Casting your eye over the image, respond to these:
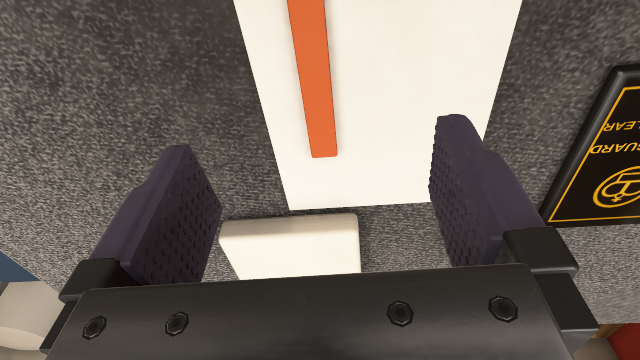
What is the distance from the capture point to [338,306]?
6.2 cm

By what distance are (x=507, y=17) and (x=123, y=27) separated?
31.0 cm

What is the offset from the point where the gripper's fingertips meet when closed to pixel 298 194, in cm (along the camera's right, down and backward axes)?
(-2.5, 2.3, -26.8)

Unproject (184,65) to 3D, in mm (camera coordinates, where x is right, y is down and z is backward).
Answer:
(-121, -102, -292)

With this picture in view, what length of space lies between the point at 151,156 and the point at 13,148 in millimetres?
152

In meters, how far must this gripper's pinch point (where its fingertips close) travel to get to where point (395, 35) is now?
0.188

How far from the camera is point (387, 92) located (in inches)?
11.92

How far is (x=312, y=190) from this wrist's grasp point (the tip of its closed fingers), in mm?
264

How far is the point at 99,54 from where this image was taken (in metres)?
0.287

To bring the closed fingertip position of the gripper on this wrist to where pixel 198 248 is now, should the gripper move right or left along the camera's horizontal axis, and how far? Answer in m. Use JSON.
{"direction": "left", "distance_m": 0.044}

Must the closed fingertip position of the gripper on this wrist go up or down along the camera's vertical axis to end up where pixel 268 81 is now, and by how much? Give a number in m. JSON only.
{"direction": "up", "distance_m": 0.085}

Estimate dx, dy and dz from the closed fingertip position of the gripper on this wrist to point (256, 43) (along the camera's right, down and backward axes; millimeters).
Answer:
(-52, -110, -143)

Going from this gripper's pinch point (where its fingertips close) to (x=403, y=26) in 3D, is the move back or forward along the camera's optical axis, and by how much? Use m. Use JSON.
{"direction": "forward", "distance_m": 0.131}

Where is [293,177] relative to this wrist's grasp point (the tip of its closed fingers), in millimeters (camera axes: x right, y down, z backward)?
(-29, 2, -249)

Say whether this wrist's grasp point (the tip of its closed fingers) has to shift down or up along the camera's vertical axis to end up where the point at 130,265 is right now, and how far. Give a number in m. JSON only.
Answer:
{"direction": "down", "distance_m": 0.028}

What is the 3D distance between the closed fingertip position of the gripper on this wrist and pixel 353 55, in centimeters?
18.3

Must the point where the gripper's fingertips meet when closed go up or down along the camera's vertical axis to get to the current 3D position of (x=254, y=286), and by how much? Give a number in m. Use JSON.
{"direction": "down", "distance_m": 0.027}

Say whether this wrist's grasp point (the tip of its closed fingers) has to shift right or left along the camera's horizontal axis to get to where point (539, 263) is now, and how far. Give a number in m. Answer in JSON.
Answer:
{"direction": "right", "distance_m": 0.047}

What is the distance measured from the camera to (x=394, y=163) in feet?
1.188

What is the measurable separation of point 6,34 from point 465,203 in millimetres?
381
